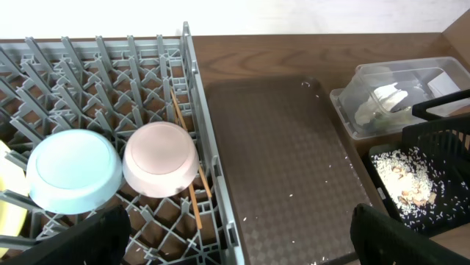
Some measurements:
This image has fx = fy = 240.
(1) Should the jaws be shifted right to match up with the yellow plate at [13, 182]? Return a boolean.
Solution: false
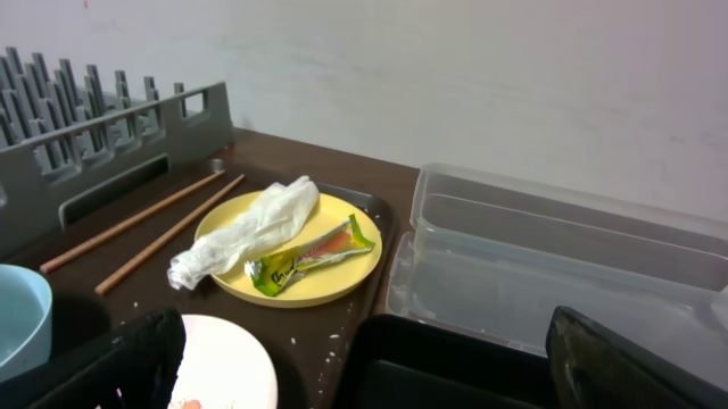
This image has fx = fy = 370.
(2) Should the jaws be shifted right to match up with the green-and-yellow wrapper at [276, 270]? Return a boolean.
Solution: false
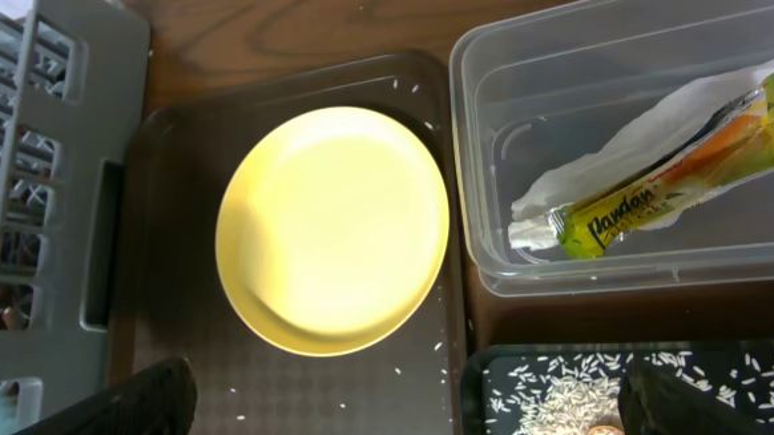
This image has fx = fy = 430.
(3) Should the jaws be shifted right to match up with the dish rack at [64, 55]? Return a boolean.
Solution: false
